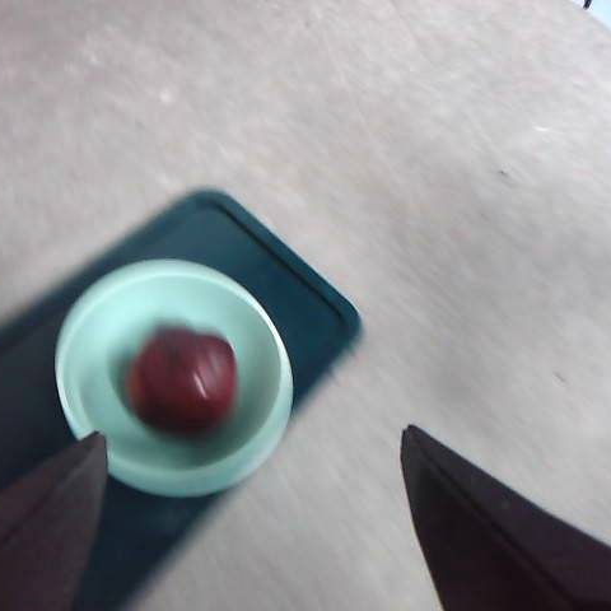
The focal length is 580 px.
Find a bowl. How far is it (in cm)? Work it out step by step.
Position in the image: (147, 295)
Endpoints: (90, 287), (257, 467)
Size in the image = √((257 − 90)² + (467 − 287)²) = 246 px
Actual size ≈ 13.3 cm
Depth = focal length × actual size ÷ size in the image = 580 × 13.3 ÷ 246 = 31.4 cm
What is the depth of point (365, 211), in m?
0.468
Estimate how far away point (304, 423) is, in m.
0.369
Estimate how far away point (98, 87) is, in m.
0.462
